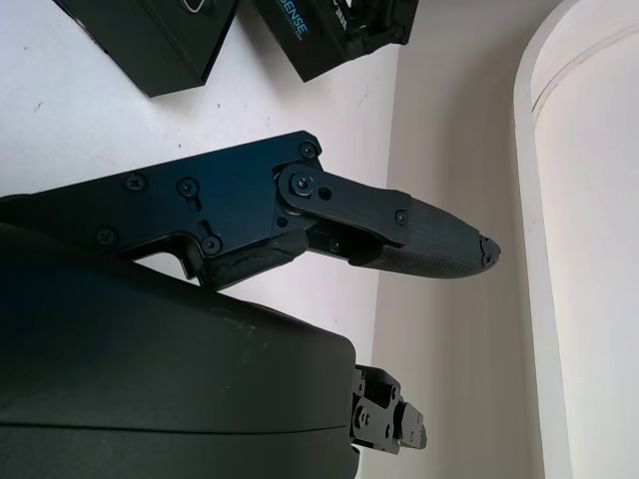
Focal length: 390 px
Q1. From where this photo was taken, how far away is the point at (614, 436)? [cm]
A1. It's 53.0 cm away.

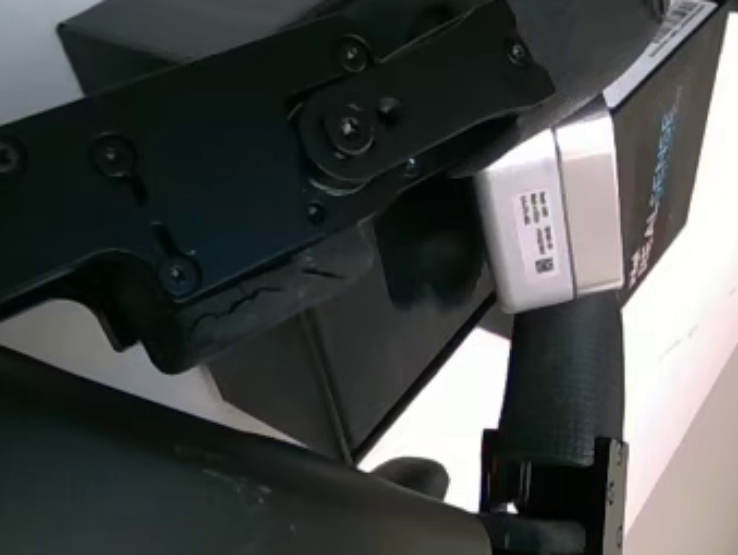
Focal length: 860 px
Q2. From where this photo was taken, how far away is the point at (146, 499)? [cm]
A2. It's 6.4 cm away.

